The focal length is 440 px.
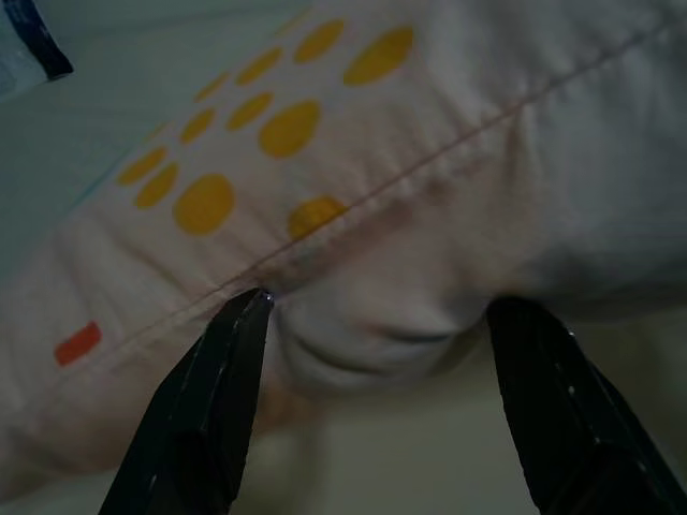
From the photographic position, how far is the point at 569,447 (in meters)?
0.072

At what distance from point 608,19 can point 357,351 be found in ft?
0.270

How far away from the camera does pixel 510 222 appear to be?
83 mm

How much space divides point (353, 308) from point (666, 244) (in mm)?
63

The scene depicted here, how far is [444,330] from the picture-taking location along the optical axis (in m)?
0.100

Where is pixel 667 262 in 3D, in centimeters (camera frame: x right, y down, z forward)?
(5.9, 0.1, 8.1)

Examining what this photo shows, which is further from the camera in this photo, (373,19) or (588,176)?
(373,19)

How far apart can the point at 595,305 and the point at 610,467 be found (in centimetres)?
3.9

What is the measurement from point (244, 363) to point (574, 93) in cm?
7.8

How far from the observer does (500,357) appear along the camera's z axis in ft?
0.302

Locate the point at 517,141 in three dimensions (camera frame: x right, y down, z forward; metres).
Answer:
(0.030, -0.021, 0.077)

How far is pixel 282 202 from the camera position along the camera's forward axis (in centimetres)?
10.4

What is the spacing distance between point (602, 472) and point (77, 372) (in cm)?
13.3

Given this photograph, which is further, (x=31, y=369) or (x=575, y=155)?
(x=31, y=369)

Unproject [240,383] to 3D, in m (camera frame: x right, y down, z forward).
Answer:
(-0.021, 0.025, 0.086)

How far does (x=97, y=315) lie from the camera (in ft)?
0.421

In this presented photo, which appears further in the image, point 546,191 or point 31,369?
point 31,369

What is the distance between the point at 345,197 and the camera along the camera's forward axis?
9.2 cm

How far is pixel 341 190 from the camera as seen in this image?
0.093 m

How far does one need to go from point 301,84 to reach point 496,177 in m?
0.065

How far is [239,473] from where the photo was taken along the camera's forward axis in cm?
8.6
